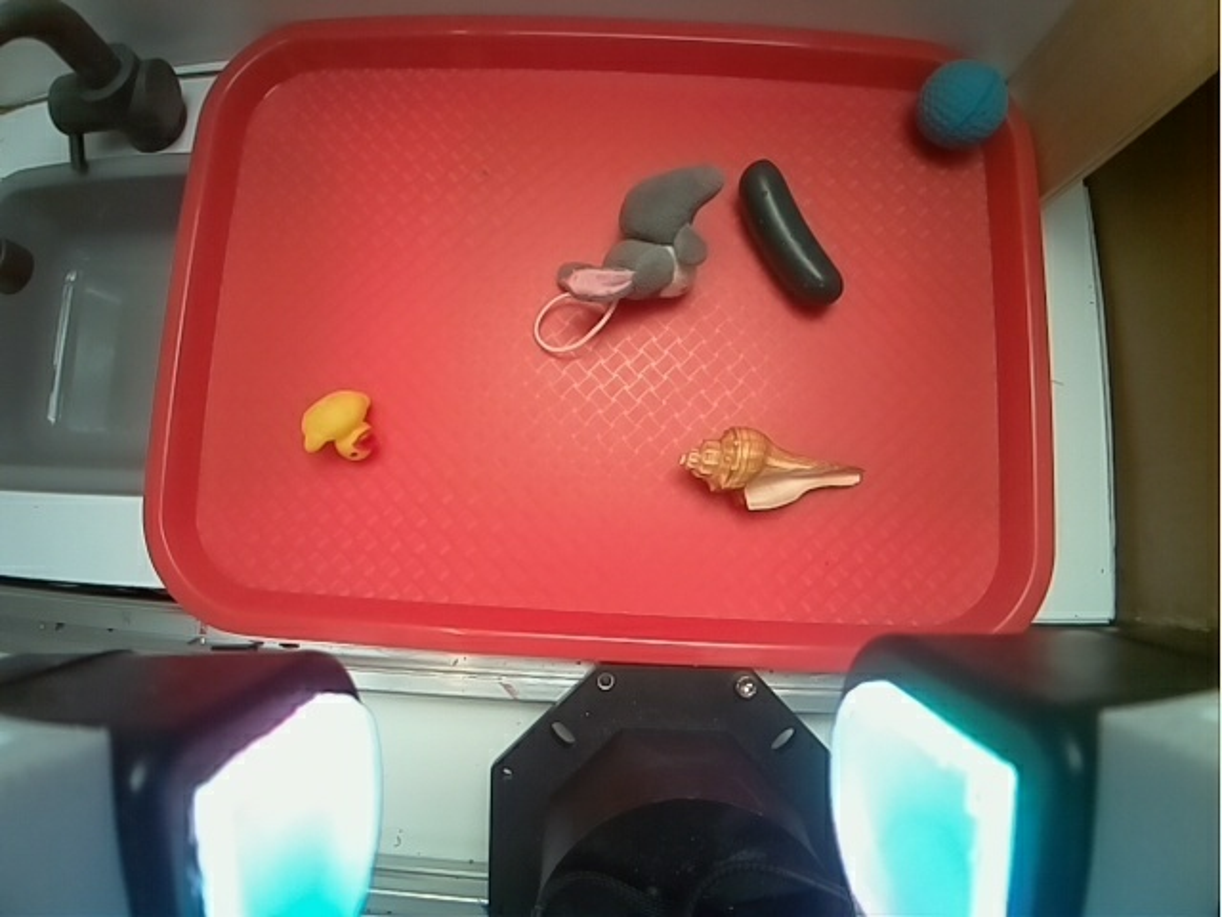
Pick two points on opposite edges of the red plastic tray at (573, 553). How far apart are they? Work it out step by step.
True size: about 42.3 cm
Edges: (168, 319), (1047, 363)
Size in pixels = sqrt((1047 - 168)^2 + (363 - 319)^2) = 880 px
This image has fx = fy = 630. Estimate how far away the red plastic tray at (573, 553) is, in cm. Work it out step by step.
Depth = focal length * true size / size in pixels = 630 * 42.3 / 880 = 30.3 cm
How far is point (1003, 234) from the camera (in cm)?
29.9
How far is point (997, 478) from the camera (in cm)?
29.4
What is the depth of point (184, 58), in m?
0.321
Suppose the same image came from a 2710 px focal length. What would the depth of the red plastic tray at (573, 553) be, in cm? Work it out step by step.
Depth = focal length * true size / size in pixels = 2710 * 42.3 / 880 = 130.3 cm
